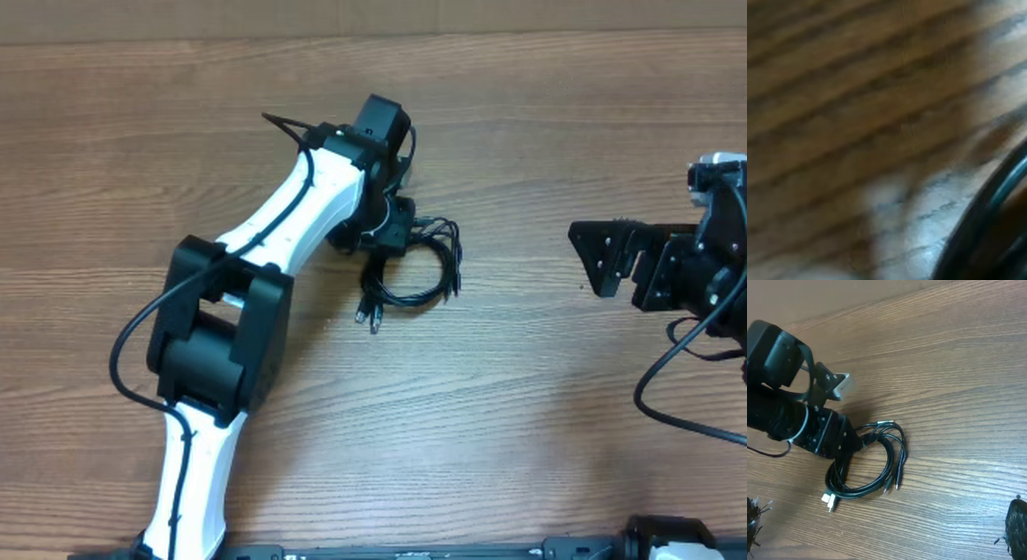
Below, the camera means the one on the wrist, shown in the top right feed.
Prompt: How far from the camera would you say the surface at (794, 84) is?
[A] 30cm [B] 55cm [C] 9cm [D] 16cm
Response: C

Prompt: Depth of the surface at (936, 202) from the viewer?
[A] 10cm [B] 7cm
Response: A

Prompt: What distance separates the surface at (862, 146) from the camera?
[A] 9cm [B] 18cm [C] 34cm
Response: A

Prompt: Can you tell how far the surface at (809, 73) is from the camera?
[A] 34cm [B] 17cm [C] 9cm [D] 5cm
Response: C

